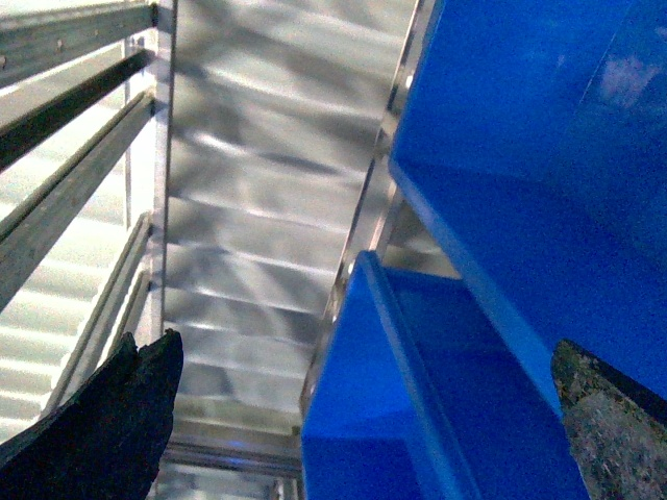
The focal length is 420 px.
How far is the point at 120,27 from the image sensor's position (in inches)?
24.00

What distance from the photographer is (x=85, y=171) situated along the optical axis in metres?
0.547

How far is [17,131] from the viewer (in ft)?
1.281

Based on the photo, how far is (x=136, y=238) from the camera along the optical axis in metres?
1.020

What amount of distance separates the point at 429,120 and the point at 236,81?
2.228ft

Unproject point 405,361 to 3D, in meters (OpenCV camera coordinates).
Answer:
(0.060, 0.087, 0.339)

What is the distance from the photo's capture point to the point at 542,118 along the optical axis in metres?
0.419

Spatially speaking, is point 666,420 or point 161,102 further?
point 161,102

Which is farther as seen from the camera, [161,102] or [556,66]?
[161,102]

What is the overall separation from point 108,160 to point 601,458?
0.716 meters

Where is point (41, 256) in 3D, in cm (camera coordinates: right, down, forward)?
(-30.6, 0.1, 43.0)

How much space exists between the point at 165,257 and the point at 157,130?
37.1 centimetres

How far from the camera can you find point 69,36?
1.454 feet

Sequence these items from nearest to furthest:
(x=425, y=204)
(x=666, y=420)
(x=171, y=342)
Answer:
(x=666, y=420) < (x=171, y=342) < (x=425, y=204)

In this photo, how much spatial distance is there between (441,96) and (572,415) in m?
0.367

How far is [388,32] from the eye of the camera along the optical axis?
2.975 feet

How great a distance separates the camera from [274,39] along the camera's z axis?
2.972 feet

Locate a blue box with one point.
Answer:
(417,418)
